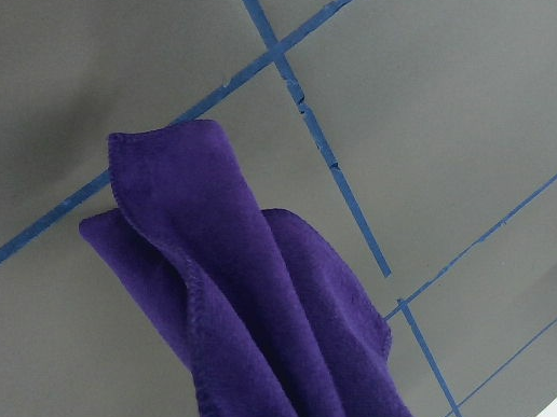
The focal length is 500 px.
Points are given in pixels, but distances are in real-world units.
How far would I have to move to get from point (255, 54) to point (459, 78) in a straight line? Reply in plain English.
distance from point (255, 54) to point (459, 78) is roughly 8.8 inches
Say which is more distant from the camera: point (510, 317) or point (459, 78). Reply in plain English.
As for point (510, 317) and point (459, 78), the farther away is point (510, 317).
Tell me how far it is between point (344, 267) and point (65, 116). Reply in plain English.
A string stretched from point (344, 267) to point (65, 116) would measure 8.1 inches.
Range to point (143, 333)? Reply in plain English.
From the lens, point (143, 333) is about 17.8 inches away.
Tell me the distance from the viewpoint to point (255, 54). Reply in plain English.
Point (255, 54) is at a depth of 14.5 inches.
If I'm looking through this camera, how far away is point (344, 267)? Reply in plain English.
Point (344, 267) is at a depth of 12.9 inches.
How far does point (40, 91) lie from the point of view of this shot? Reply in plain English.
From the viewpoint of this photo, point (40, 91) is 12.3 inches away.
